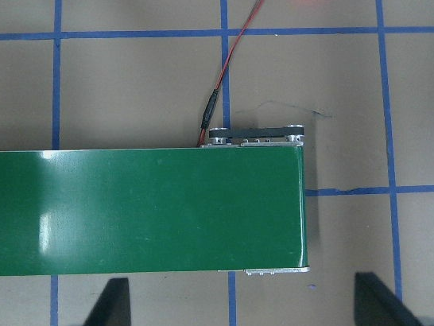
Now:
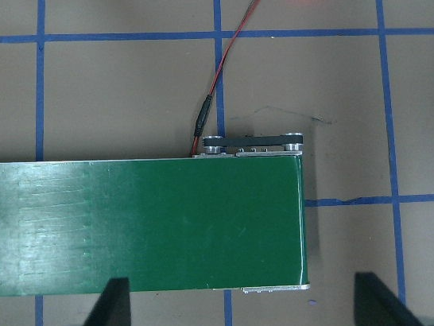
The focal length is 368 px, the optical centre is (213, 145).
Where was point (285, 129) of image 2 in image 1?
[287, 121]
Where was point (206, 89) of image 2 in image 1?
[212, 84]
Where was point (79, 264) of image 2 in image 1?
[93, 245]
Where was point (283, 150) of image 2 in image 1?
[285, 141]
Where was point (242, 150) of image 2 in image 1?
[246, 141]
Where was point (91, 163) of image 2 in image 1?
[104, 151]
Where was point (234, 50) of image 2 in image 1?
[240, 47]
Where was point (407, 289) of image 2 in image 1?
[403, 276]
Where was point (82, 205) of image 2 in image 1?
[96, 191]
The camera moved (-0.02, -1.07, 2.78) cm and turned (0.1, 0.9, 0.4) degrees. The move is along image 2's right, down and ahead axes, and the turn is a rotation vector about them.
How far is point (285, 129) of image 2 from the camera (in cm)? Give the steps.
In image 1: (287, 121)
Lens distortion: small
Without the rotation = (287, 121) rotated by (-0.1, -0.9, -0.4) degrees = (281, 121)
Shift in y = 121 − 129 = -8 px, too small to triangulate
Estimated depth ≈ 50.6 cm
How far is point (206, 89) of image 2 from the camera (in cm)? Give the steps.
In image 1: (212, 84)
Lens distortion: small
Without the rotation = (212, 84) rotated by (-0.1, -0.9, -0.4) degrees = (206, 85)
Shift in y = 85 − 89 = -4 px, too small to triangulate
Estimated depth ≈ 50.4 cm
